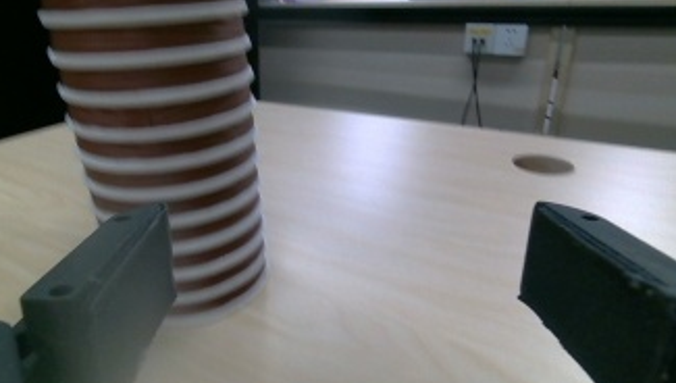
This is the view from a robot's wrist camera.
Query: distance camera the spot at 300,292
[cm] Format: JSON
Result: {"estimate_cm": 24.3}
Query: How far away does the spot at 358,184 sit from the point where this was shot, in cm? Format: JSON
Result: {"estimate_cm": 37.8}
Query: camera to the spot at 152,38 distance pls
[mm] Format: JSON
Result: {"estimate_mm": 167}
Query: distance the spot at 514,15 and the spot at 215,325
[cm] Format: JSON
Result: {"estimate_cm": 132.5}
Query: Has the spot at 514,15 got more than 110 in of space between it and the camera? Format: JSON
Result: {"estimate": false}
